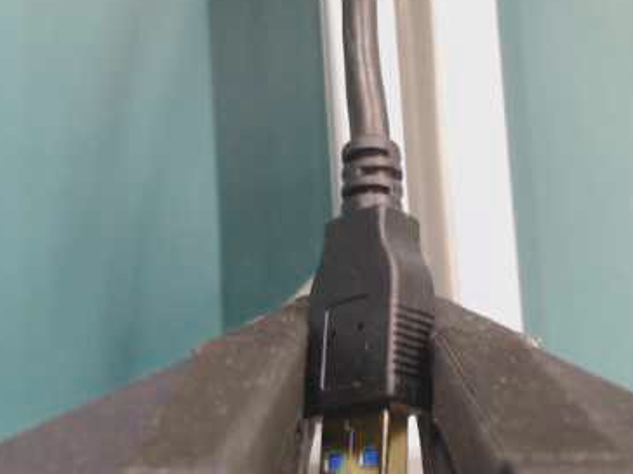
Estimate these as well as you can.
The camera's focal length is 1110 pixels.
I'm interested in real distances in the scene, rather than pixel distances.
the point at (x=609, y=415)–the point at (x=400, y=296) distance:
2 inches.
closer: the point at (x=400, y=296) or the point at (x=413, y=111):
The point at (x=400, y=296).
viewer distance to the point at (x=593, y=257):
8 inches.
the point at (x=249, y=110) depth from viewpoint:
8 inches.
